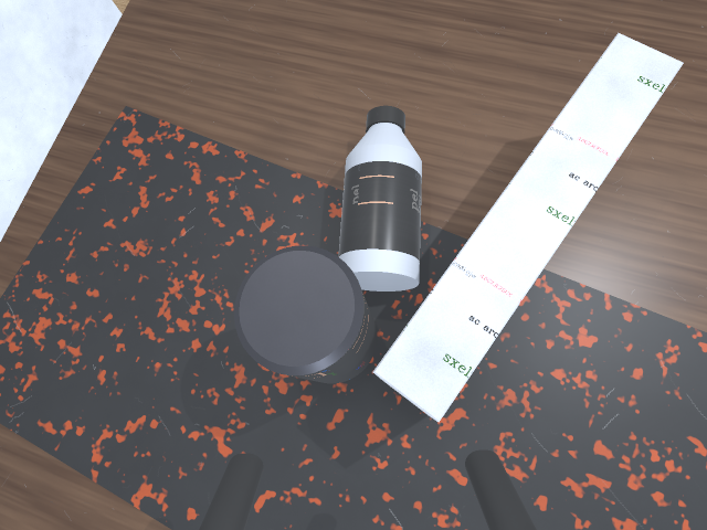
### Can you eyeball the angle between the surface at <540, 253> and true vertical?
roughly 90°

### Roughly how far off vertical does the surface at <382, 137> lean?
roughly 59°

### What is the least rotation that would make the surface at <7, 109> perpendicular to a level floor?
roughly 0°

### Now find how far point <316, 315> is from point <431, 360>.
roughly 0.061 m

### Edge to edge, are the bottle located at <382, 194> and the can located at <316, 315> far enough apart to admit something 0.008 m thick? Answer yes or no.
no

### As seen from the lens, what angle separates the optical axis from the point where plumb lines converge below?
roughly 17°

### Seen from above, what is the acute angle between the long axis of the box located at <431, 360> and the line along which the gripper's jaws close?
roughly 52°

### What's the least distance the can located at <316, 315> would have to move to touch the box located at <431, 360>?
roughly 0.014 m

